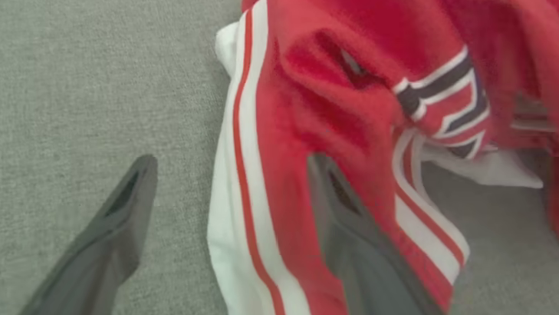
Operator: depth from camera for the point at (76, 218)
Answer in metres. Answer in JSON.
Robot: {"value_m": 0.136}
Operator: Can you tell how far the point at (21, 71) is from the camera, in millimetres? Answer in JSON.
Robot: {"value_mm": 161}
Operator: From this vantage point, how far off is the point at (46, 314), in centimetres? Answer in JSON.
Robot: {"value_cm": 5.9}
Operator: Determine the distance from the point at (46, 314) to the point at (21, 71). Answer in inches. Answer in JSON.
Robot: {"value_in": 5.8}
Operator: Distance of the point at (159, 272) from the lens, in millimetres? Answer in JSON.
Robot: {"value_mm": 137}
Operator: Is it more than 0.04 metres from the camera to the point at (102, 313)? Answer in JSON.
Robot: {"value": true}
